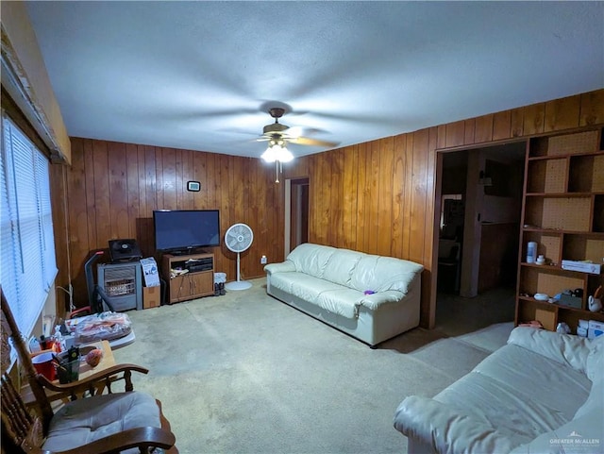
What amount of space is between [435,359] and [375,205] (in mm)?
1980

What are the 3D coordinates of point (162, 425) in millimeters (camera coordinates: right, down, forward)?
(-672, 956, 1414)

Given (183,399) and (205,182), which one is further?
(205,182)

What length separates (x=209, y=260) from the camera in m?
4.57

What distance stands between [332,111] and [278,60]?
1.02 metres

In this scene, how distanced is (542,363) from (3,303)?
116 inches

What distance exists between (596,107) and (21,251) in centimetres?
426

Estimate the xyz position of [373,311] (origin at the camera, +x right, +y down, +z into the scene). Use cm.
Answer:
(71, 84, 290)

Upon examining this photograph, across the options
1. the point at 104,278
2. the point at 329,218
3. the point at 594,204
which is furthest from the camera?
the point at 329,218

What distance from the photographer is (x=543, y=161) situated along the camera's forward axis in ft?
8.63

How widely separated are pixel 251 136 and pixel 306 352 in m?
2.58

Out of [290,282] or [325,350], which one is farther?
[290,282]

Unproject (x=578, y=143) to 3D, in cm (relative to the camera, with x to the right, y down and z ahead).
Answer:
(225, -68, 238)

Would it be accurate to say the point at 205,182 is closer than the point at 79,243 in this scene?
No

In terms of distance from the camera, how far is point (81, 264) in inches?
157

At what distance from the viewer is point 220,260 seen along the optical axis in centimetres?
520

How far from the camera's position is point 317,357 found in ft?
9.12

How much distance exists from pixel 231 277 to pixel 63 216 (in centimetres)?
261

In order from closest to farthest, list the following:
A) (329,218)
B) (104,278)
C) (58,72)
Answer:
(58,72) < (104,278) < (329,218)

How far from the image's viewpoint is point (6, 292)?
1610mm

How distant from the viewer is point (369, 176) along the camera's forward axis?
402 centimetres

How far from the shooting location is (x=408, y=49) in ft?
5.37

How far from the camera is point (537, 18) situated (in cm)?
137
